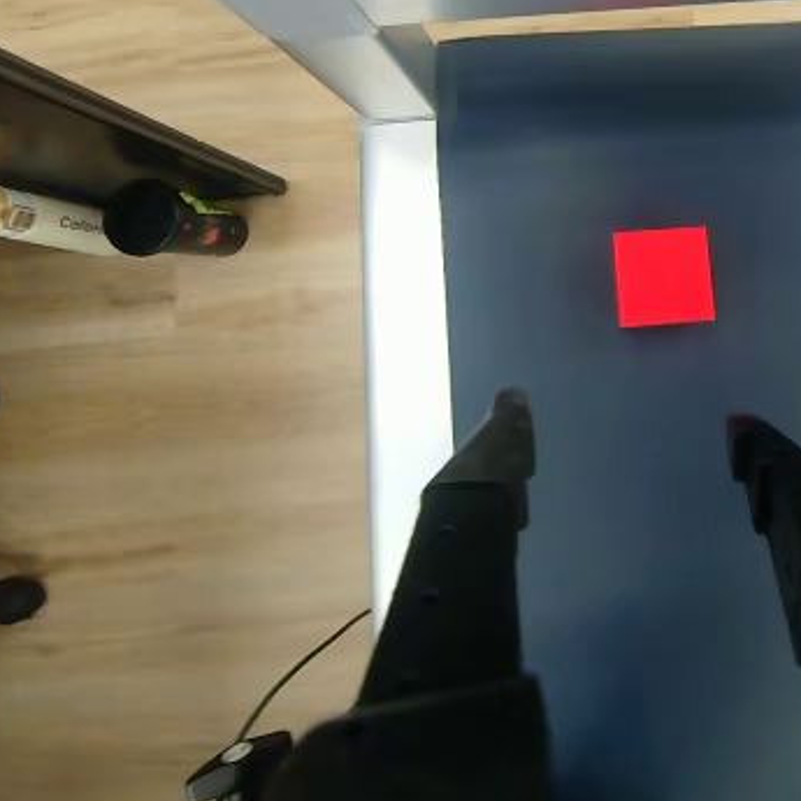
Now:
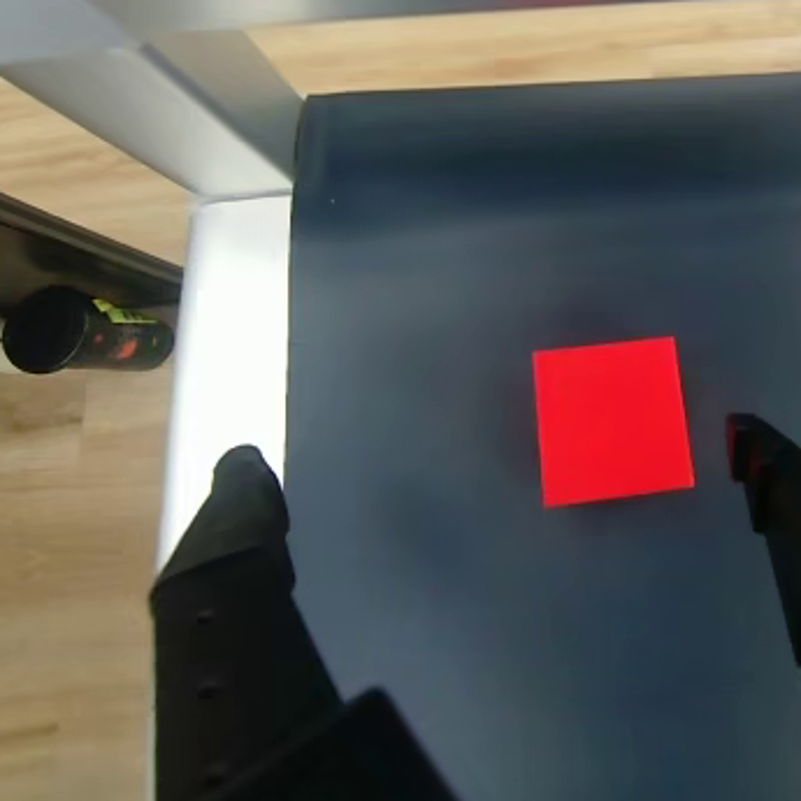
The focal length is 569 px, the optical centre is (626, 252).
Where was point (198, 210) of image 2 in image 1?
[366, 129]
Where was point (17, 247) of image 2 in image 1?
[108, 142]
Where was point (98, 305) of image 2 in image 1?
[184, 197]
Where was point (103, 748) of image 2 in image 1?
[214, 562]
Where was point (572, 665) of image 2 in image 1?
[633, 433]
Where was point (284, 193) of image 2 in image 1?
[430, 118]
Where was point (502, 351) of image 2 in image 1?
[587, 236]
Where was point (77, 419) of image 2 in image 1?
[170, 296]
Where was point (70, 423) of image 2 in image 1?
[164, 300]
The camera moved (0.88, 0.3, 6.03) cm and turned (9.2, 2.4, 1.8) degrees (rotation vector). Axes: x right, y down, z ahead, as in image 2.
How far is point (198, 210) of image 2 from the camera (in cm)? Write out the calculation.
Same point in image 1: (366, 129)
Lens distortion: small
With the camera's turn undone = (366, 129) rotated by (-9.2, -2.4, -1.8) degrees = (340, 229)
Shift in x = 340 - 198 = 142 px
Pixels from centre = 340 - 626 = -286 px
Depth = (focal length × move right - pixels from centre × move ahead) / shift = (569 × 0.88 - (-286) × 6.03) / 142 = (500.72 - (-1724.58)) / 142 = 2225.3 / 142 = 15.7 cm
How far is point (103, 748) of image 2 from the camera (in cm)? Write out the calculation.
Same point in image 1: (214, 562)
Lens distortion: too large to triangulate
Depth by eye ≈ 70.9 cm
